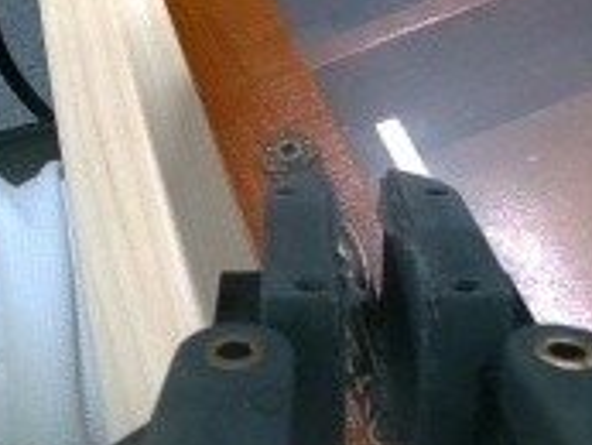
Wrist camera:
Depth comparison of the surface at x=583, y=409 and the surface at x=237, y=1: the farther is the surface at x=237, y=1.
The range from the camera to the surface at x=53, y=8 is 29 centimetres.
The camera sees the surface at x=453, y=354 at a depth of 8 centimetres.
Out of the surface at x=32, y=405 and the surface at x=114, y=289, closest to the camera is the surface at x=114, y=289.
